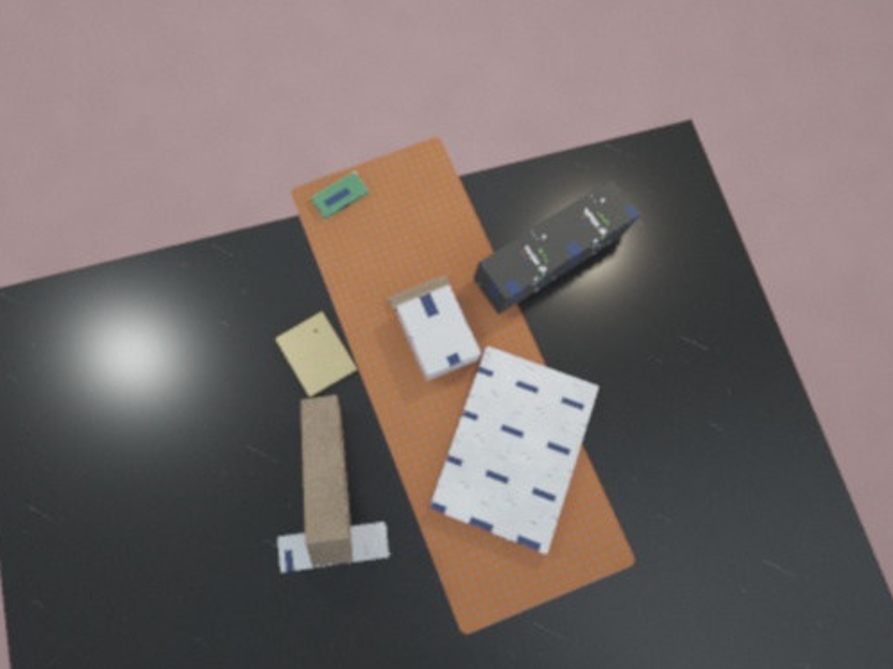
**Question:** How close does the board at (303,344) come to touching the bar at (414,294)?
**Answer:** 8.2 centimetres

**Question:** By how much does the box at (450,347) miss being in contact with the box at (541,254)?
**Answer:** 4.0 centimetres

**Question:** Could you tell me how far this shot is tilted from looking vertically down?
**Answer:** 15 degrees

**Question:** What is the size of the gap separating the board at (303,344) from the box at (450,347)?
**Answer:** 7.7 centimetres

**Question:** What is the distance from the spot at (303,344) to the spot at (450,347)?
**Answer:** 19.2 centimetres

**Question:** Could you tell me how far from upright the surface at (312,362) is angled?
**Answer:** 90 degrees

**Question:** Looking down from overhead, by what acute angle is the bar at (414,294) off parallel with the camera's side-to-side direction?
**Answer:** 23 degrees

